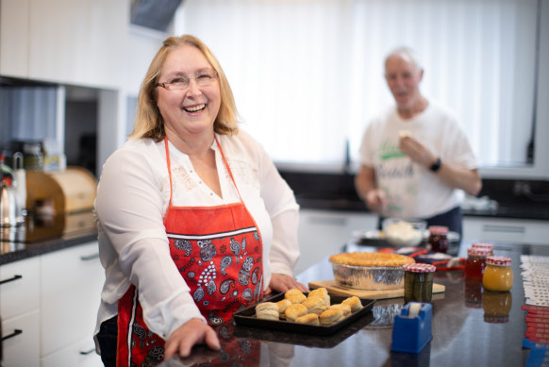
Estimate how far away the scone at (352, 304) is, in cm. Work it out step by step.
Endpoints: (341, 304), (357, 297)
Actual span ≈ 4.1 cm
Span in the image = √((357 − 341)² + (304 − 297)²) = 17 px
Focal length ≈ 640 px
Depth = focal length × actual span / span in the image = 640 × 4.1 / 17 = 154.4 cm
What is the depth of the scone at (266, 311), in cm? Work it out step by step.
Endpoints: (255, 311), (278, 311)
Actual span ≈ 5.2 cm
Span in the image = 278 − 255 = 23 px
Depth = focal length × actual span / span in the image = 640 × 5.2 / 23 = 144.7 cm
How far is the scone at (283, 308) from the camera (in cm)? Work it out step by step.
Endpoints: (284, 298), (284, 318)
Actual span ≈ 4.5 cm
Span in the image = 318 − 298 = 20 px
Depth = focal length × actual span / span in the image = 640 × 4.5 / 20 = 144.0 cm
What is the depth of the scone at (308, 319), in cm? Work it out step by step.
Endpoints: (295, 320), (319, 321)
Actual span ≈ 5.3 cm
Span in the image = √((319 − 295)² + (321 − 320)²) = 24 px
Depth = focal length × actual span / span in the image = 640 × 5.3 / 24 = 141.3 cm
